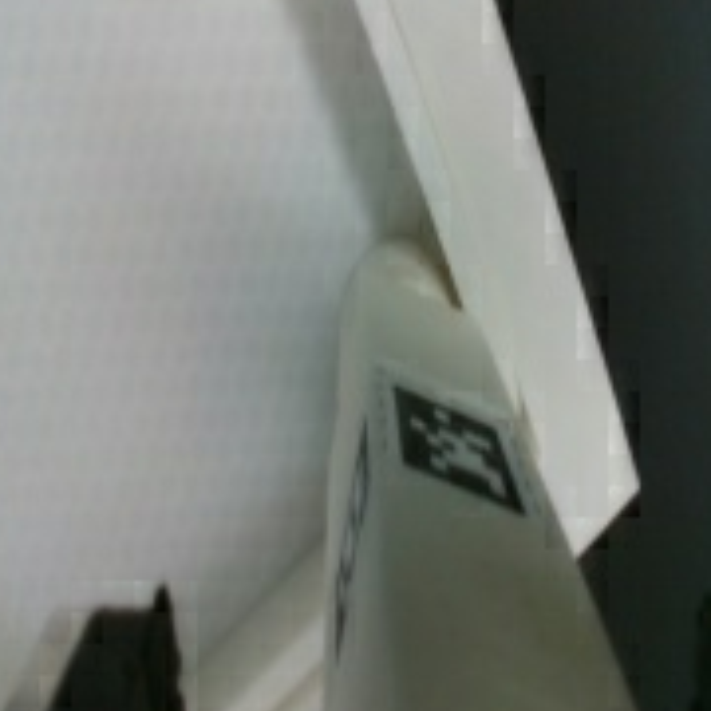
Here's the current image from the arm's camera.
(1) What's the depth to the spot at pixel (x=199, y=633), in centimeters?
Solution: Close to 19.5cm.
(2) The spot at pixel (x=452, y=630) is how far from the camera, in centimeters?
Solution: 7.0cm or so.
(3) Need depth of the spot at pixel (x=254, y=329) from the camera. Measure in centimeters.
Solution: About 17.9cm from the camera.
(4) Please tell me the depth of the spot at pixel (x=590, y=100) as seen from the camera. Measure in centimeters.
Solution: Looks like 17.1cm.
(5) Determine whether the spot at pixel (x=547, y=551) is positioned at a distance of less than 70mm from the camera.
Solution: No
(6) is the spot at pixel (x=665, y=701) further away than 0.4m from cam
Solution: No
